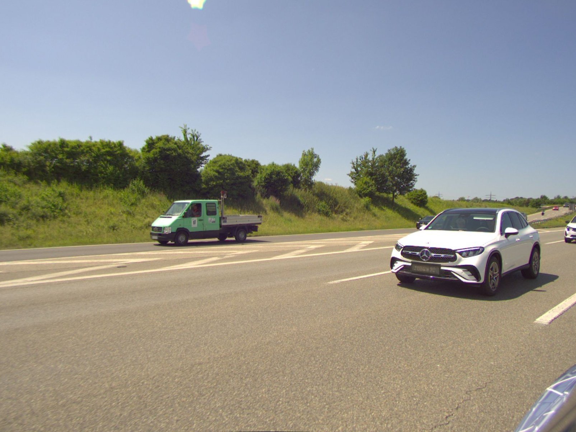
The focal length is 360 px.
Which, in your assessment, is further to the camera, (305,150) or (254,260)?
(305,150)

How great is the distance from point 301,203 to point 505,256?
97.5 ft

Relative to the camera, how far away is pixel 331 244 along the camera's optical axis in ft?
55.9

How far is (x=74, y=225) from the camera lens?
19.4 metres

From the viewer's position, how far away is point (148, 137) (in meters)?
28.3

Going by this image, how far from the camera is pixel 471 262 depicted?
22.0ft

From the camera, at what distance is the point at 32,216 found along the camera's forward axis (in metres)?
18.7

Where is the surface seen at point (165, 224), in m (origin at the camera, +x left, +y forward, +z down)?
(5.71, 16.40, 0.39)

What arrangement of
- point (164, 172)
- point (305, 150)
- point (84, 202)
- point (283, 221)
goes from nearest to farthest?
point (84, 202), point (164, 172), point (283, 221), point (305, 150)

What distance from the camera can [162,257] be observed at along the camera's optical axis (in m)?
11.4

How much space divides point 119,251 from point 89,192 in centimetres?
1272

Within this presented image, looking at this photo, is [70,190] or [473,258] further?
[70,190]

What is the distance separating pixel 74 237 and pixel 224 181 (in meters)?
14.5

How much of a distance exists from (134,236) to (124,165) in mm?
10051

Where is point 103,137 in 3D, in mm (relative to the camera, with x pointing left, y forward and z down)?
(13848, 26185, -5701)

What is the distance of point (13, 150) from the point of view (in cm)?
2198

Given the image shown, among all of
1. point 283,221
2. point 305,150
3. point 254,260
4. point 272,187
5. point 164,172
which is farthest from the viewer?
point 305,150

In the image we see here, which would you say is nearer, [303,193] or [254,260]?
[254,260]

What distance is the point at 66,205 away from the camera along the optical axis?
69.1ft

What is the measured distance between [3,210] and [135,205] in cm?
774

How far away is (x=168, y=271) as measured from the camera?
8704 millimetres

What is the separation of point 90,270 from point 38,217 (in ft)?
44.1

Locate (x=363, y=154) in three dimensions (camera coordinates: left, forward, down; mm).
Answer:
(-10862, 52309, -8582)
